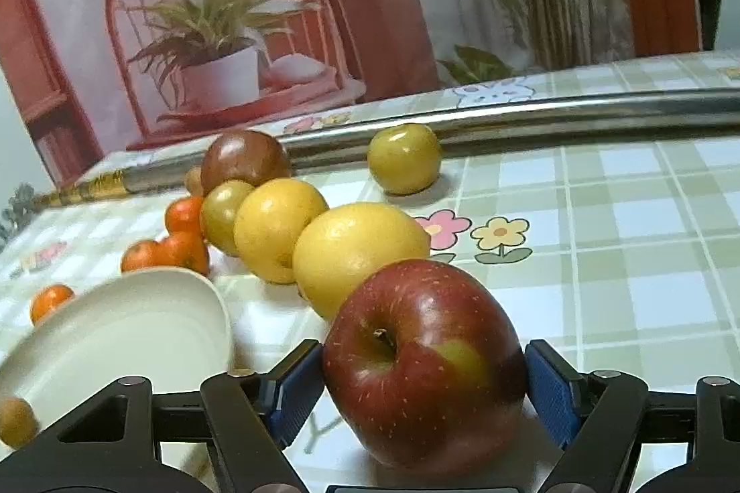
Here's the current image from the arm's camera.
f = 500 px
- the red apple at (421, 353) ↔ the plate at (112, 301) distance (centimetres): 25
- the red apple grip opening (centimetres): 5
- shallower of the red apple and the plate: red apple
